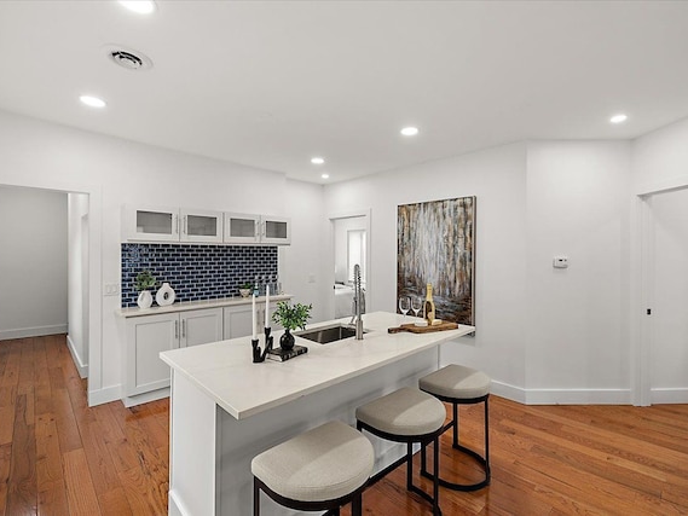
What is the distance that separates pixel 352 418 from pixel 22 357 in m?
5.11

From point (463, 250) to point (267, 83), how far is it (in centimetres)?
260

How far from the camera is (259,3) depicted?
1.60 metres

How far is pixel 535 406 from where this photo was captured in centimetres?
335

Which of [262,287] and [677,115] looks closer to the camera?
[677,115]

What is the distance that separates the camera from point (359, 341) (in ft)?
7.23

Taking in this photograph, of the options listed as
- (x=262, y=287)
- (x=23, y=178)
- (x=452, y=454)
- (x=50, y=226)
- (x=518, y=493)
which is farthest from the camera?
(x=50, y=226)

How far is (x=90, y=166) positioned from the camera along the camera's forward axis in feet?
11.0

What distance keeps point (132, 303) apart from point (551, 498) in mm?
3890

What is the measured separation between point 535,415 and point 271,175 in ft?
13.3

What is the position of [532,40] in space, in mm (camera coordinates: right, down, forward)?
(998, -1150, 1828)

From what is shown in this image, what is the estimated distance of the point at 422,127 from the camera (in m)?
3.10

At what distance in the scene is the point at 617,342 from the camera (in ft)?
11.0

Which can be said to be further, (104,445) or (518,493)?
(104,445)

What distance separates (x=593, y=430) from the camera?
2.86m

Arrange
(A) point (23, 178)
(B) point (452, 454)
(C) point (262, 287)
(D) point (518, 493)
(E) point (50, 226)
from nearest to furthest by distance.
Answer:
(D) point (518, 493), (B) point (452, 454), (A) point (23, 178), (C) point (262, 287), (E) point (50, 226)

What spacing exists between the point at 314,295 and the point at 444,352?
2.22m

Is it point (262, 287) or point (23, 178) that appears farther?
point (262, 287)

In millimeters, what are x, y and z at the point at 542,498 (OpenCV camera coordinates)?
(1193, 1445, 2078)

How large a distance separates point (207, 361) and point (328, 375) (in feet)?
2.08

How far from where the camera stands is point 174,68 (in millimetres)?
2158

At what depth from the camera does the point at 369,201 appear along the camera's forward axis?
194 inches

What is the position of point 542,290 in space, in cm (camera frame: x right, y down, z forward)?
(195, 32, 340)
